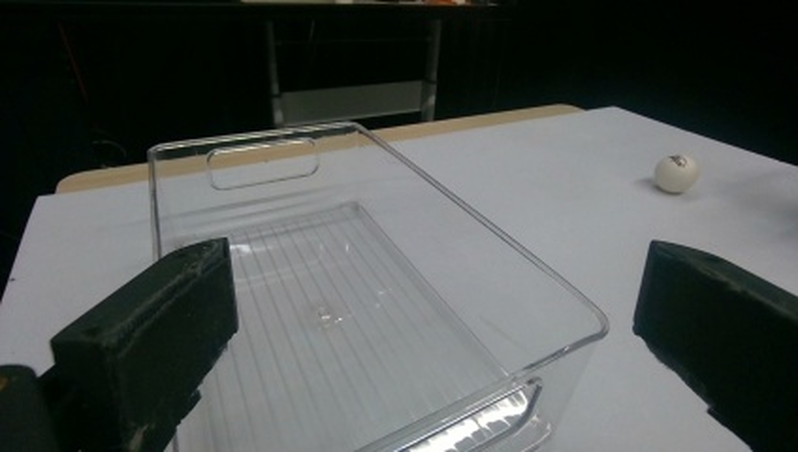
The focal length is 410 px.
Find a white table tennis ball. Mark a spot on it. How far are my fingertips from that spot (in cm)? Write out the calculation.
Where the fingertips would meet: pixel (433, 253), depth ~ 11.4 cm
White table tennis ball: pixel (676, 172), depth ~ 41.7 cm
Forward = object depth - fingertip depth = 41.7 - 11.4 = 30.3 cm
Right of the fingertips ~ 27.6 cm
Down from the fingertips ~ -6.3 cm
Distance = sqrt(forward**2 + right**2 + down**2) = sqrt(30.3**2 + 27.6**2 + (-6.3)**2) = 41.5 cm
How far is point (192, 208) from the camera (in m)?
0.326
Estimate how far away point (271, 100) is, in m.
1.669
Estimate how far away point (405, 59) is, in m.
1.886
